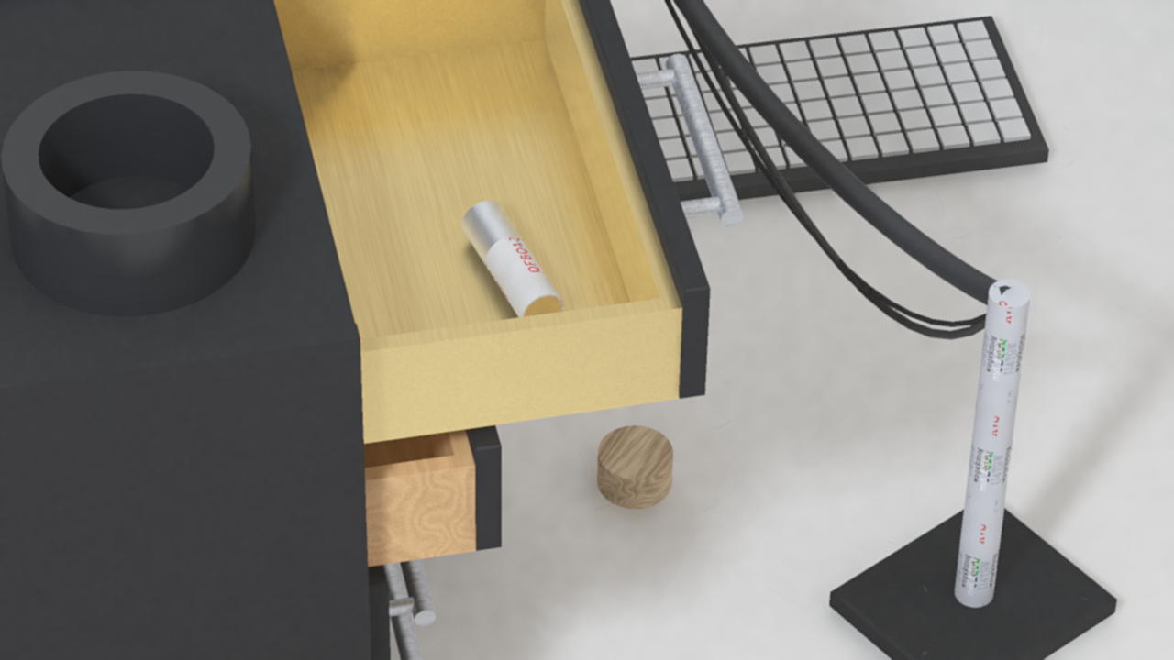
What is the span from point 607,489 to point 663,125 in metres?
0.301

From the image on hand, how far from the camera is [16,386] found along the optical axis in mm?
1703

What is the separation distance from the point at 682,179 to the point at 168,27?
587mm

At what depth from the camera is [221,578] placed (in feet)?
5.941

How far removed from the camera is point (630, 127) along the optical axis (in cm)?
184.8

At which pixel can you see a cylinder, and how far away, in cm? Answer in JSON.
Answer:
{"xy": [635, 467], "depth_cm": 221.8}

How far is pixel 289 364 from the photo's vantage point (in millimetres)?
1728

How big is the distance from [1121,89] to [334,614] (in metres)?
0.838

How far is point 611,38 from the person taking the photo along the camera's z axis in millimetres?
1895

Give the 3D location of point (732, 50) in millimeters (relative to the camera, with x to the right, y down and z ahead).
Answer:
(76, -147, 2117)

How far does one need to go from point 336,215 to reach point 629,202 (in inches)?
6.09

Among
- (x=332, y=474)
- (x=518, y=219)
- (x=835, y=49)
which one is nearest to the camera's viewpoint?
(x=332, y=474)

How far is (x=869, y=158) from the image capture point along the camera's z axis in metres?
2.422

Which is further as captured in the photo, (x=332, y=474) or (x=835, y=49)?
(x=835, y=49)

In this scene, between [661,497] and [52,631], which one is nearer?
[52,631]

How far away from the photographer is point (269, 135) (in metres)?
1.823

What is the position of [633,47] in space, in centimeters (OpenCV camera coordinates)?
(2.9, -17.7, 251.7)

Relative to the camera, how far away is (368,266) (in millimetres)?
1875
